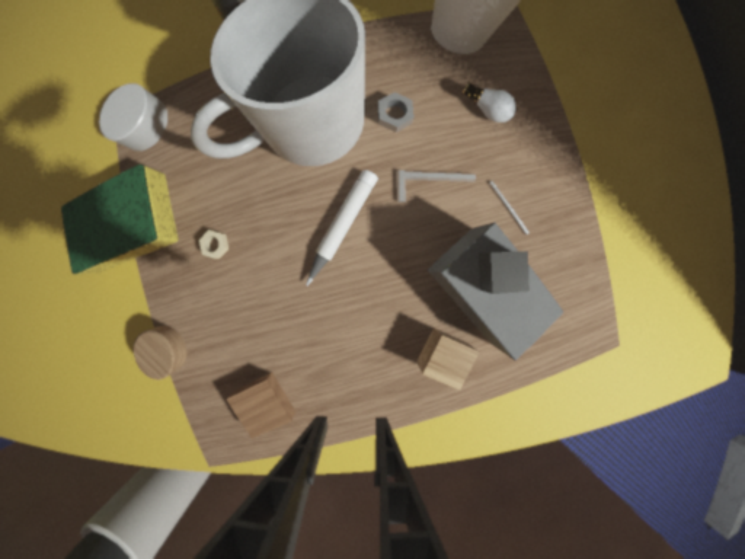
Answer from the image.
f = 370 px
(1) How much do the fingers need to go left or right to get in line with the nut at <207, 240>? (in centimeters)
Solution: Left 12.2 cm.
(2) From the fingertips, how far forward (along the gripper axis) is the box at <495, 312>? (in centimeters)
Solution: 9.6 cm.
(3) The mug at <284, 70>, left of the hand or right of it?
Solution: Left.
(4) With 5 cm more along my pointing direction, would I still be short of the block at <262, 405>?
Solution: Yes.
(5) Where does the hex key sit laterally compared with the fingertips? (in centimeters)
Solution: Right 4.8 cm.
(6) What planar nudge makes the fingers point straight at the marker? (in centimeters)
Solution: Left 1.5 cm, up 8.5 cm.
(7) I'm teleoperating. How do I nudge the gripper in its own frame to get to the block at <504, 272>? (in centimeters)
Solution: Right 8.3 cm, up 5.4 cm, forward 7.3 cm.
